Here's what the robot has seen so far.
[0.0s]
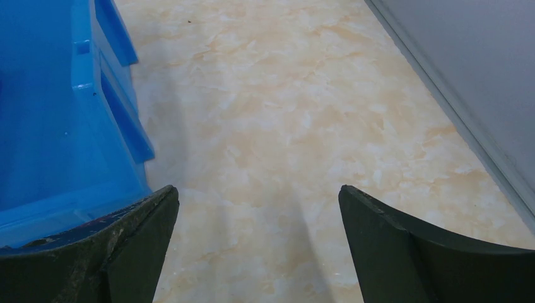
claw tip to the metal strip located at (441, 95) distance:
256 mm.
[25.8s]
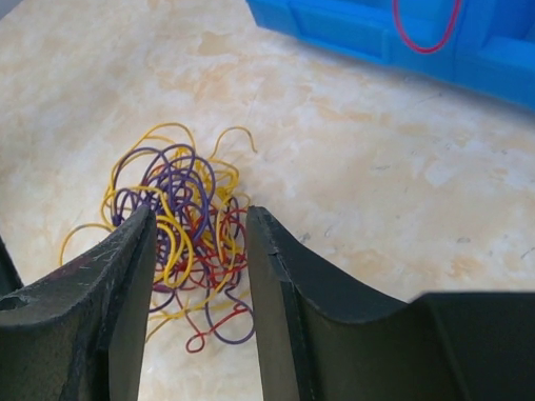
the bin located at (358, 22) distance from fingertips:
183 mm.
